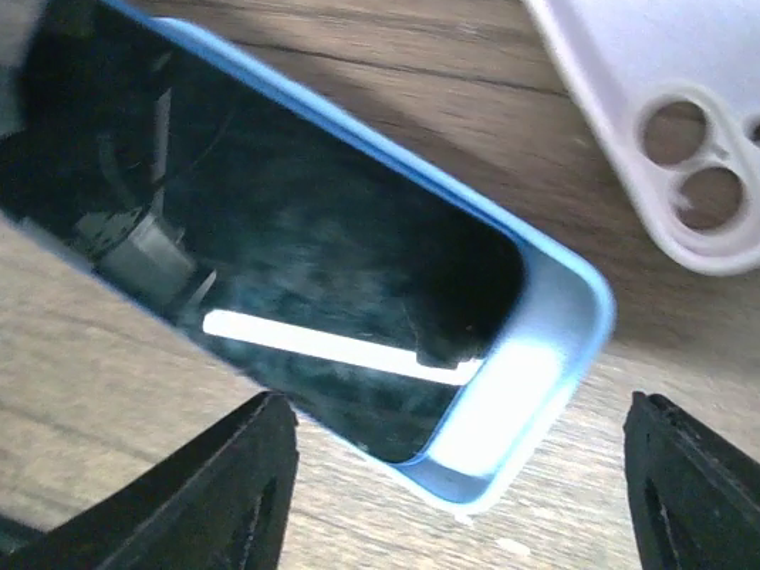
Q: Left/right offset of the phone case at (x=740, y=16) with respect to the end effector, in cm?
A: 6.4 cm right.
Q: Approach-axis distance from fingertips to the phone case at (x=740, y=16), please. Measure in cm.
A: 6.4 cm.
